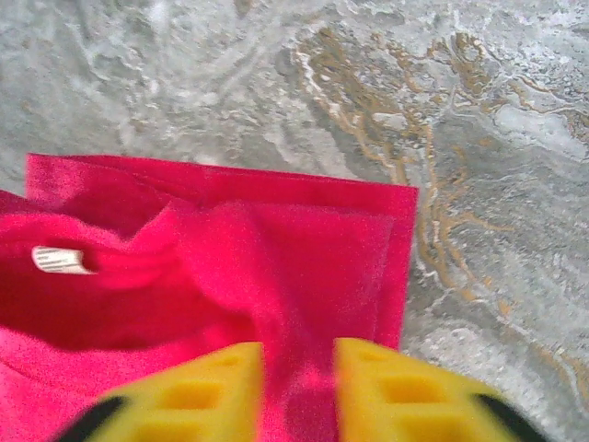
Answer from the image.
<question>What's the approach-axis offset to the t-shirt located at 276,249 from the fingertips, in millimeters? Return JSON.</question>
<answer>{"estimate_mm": 64}</answer>
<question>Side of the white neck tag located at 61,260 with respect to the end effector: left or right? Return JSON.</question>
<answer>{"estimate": "left"}</answer>
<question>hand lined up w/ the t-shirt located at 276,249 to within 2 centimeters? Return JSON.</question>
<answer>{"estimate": true}</answer>
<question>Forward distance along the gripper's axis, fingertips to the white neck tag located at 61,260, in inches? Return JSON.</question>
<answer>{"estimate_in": 2.9}</answer>
